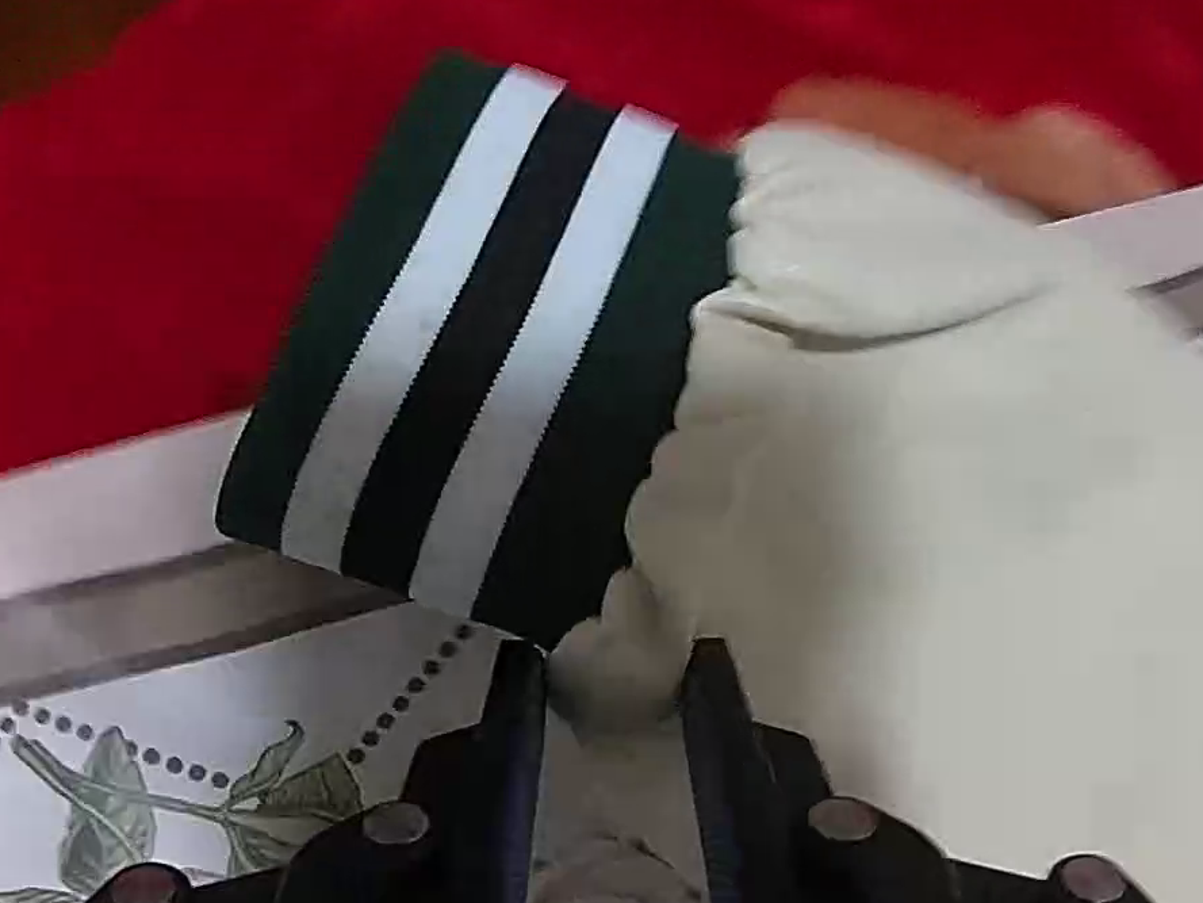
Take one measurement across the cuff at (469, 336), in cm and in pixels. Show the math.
Physical size ≈ 6.0 cm
Opposite edges: (311, 279), (674, 410)
Apparent size = sqrt((674 - 311)^2 + (410 - 279)^2) = 386 px
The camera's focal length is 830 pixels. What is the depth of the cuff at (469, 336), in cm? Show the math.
Depth = focal length * physical size / apparent size = 830 * 6.0 / 386 = 12.9 cm
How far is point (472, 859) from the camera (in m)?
0.070
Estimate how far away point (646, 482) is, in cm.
12.1
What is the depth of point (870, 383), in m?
0.127
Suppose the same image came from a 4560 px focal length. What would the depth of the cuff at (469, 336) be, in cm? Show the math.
Depth = focal length * physical size / apparent size = 4560 * 6.0 / 386 = 70.9 cm
